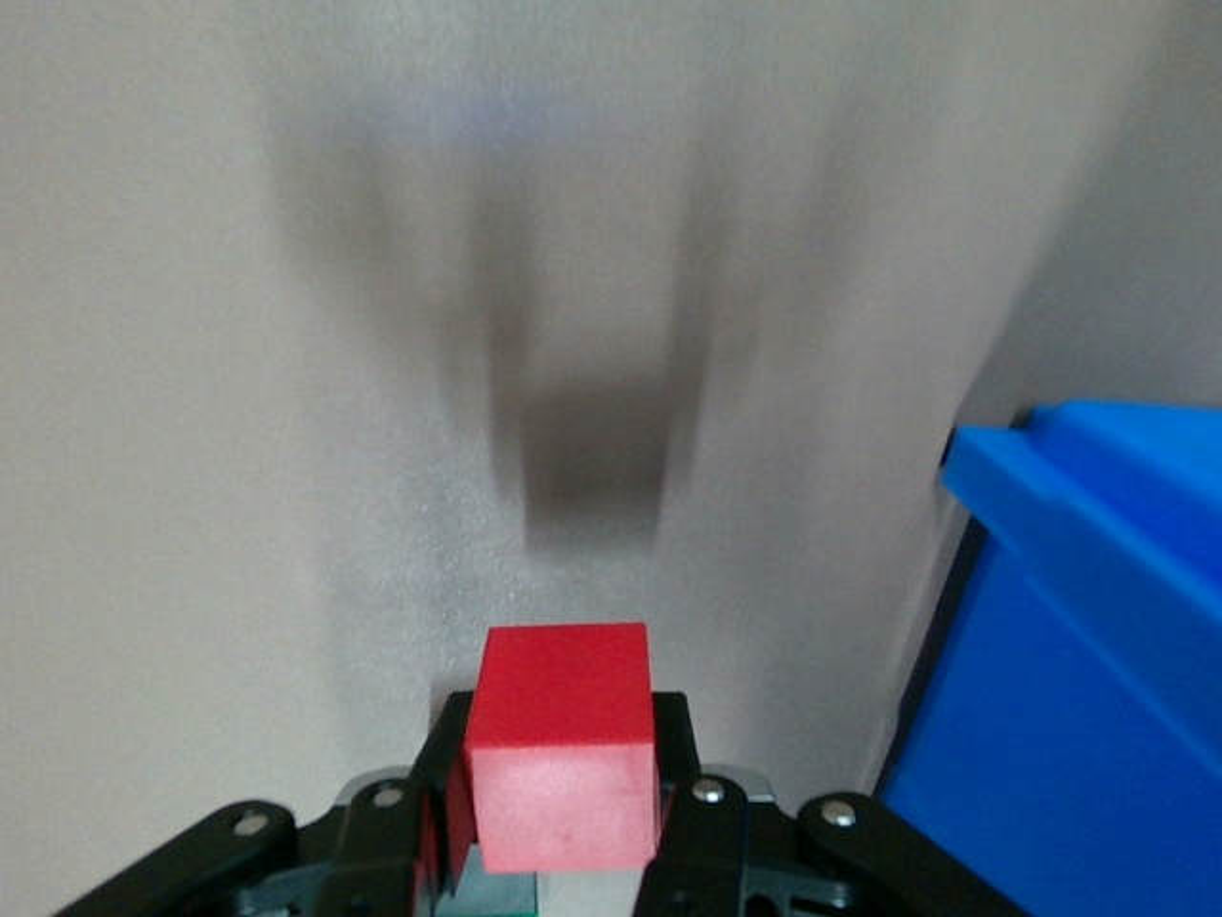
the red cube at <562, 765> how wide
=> Something like 3.4 centimeters.
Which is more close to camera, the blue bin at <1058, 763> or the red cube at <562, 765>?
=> The red cube.
